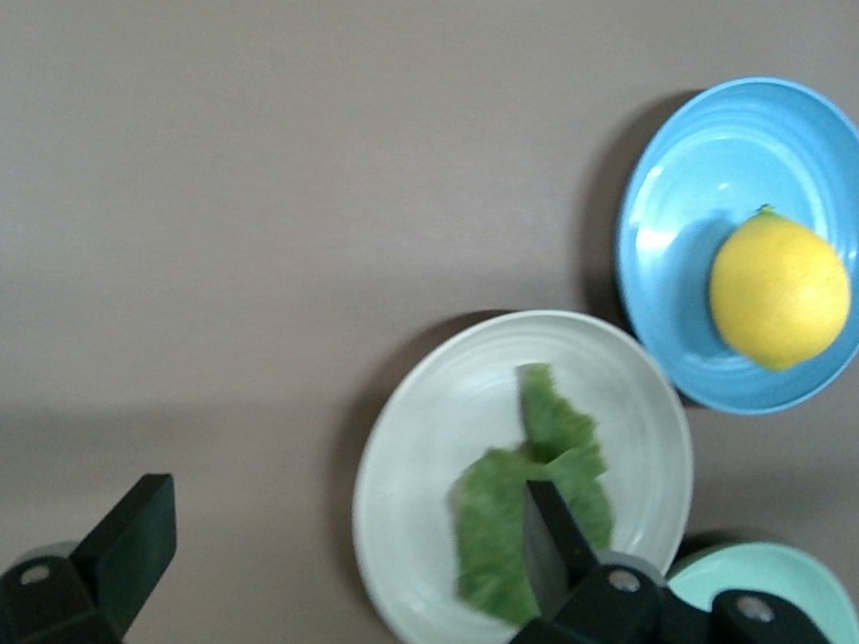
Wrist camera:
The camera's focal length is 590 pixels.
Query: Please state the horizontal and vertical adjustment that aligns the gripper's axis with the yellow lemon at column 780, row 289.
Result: right by 22 centimetres; up by 5 centimetres
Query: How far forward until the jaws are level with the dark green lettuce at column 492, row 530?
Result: 15 centimetres
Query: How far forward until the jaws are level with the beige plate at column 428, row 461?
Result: 15 centimetres
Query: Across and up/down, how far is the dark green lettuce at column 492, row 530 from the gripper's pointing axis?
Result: right by 7 centimetres; down by 8 centimetres
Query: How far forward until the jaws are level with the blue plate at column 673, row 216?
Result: 20 centimetres
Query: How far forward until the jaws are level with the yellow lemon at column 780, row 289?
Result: 15 centimetres
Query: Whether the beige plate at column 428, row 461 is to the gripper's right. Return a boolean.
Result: true
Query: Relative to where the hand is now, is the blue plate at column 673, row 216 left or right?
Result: right
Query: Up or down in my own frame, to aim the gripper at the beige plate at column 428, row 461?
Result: down
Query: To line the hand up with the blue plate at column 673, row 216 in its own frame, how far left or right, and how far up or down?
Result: right by 18 centimetres; up by 9 centimetres
